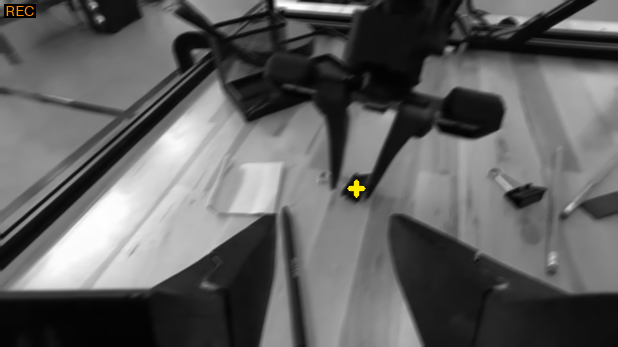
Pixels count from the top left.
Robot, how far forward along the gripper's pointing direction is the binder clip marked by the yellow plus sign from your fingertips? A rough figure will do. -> 22 centimeters
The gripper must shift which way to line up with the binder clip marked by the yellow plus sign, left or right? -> Right
